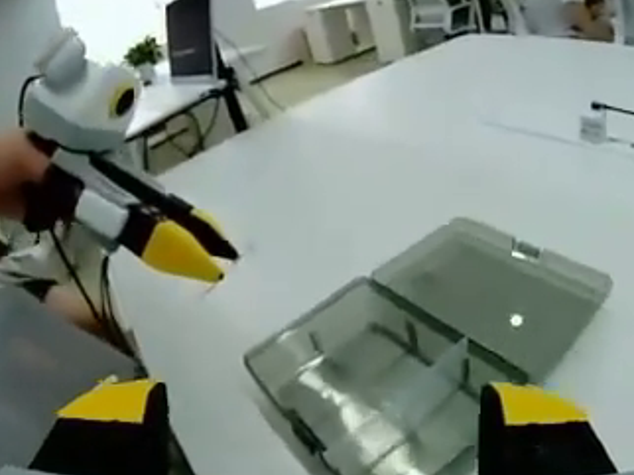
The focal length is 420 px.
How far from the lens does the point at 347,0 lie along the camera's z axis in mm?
4229

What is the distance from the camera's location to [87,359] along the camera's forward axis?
324 millimetres

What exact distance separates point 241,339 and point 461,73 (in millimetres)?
770

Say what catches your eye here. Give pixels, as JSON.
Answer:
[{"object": "open clear plastic box", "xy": [434, 353]}]

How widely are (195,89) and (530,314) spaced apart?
2.950 feet

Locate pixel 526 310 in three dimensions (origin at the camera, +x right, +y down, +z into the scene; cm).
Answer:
(15.3, 5.6, 27.6)

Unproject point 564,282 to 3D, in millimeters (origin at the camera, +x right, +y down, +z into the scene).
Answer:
(192, 39, 284)

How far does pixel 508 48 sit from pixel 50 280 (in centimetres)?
152.9

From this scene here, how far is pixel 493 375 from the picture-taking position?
240 millimetres

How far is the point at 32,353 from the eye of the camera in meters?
0.268

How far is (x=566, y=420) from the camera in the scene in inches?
4.37

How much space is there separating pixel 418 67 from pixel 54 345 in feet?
3.218

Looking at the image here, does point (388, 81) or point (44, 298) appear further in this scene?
point (44, 298)

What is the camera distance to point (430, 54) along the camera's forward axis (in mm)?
1077

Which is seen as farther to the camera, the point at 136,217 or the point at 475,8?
the point at 475,8

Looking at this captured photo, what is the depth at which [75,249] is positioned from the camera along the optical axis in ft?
7.904

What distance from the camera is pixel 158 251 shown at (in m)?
0.239

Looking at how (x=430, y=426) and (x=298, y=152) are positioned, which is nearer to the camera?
(x=430, y=426)
